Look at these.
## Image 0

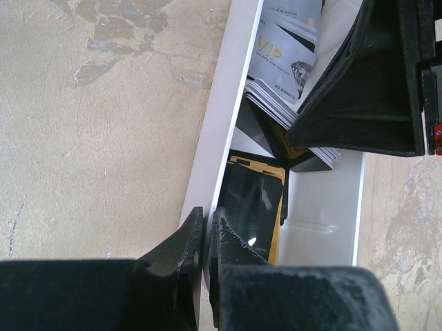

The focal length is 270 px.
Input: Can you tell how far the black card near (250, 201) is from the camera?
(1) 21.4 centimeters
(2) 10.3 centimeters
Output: (1)
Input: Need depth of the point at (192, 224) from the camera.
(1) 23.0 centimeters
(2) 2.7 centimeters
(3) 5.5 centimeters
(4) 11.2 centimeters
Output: (4)
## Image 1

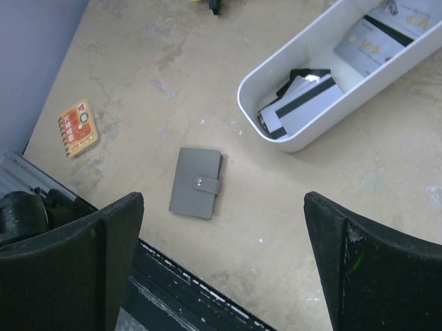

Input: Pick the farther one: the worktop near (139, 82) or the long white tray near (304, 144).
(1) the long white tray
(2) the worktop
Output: (2)
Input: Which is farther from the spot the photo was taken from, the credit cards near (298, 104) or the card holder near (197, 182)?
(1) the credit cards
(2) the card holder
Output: (2)
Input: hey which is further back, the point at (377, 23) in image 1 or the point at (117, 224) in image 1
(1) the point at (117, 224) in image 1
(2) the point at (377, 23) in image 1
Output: (2)
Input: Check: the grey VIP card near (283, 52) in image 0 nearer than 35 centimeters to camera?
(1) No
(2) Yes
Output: (2)
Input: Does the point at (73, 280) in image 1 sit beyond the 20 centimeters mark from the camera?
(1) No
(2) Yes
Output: (1)
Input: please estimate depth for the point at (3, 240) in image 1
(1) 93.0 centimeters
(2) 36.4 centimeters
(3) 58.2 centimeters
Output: (2)
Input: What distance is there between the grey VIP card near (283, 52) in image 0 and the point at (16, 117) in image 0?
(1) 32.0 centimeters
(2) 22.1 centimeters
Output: (2)
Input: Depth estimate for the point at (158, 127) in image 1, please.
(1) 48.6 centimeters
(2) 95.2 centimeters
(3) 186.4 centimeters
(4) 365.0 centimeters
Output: (1)
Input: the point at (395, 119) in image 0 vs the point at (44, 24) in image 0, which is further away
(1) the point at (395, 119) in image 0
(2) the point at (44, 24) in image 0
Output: (2)
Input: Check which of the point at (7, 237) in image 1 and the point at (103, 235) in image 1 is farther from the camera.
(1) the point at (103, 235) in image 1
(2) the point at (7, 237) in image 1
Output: (2)
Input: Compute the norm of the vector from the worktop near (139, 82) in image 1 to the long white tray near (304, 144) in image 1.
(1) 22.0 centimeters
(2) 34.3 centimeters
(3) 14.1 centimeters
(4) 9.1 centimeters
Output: (2)
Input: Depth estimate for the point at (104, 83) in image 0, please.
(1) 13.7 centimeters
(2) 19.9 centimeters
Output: (2)
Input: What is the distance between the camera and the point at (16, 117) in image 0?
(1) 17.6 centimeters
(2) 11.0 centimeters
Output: (1)
